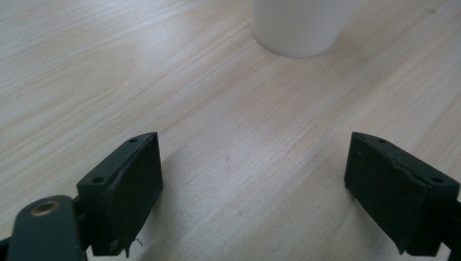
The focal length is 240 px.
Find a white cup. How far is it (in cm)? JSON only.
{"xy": [298, 27], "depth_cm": 12.5}
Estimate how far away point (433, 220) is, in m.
0.061
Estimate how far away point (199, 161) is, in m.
0.109
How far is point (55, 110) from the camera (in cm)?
12.4
